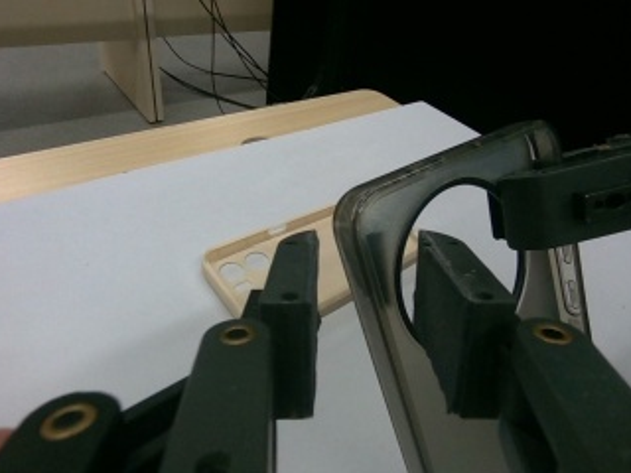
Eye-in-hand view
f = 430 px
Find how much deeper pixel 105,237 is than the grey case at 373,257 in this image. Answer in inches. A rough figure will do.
Compared with the grey case at 373,257, pixel 105,237 is farther from the lens by 8 inches.
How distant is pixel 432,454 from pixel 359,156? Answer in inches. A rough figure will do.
The direct distance between pixel 359,156 and pixel 432,454 works out to 14 inches.
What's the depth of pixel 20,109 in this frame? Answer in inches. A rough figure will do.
From the look of it, pixel 20,109 is 67 inches from the camera.
